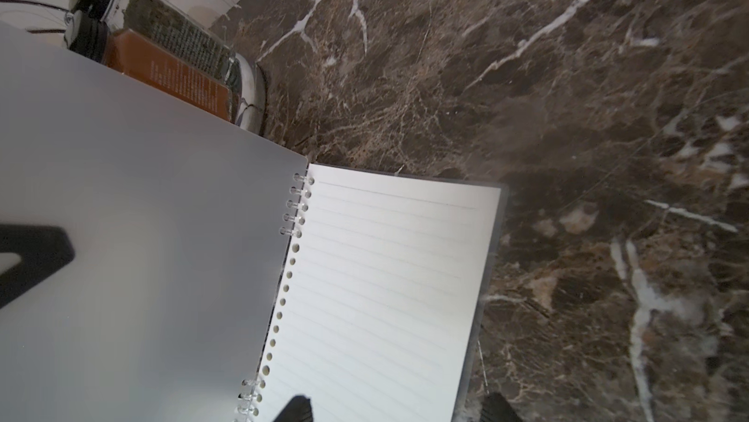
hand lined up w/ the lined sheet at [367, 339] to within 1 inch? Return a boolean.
False
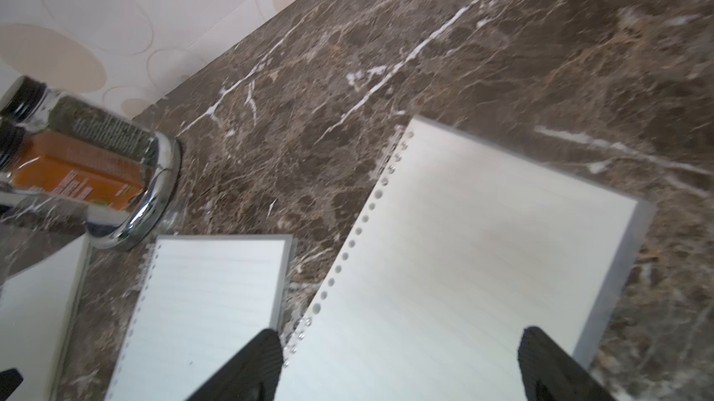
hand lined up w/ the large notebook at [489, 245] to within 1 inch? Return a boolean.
False
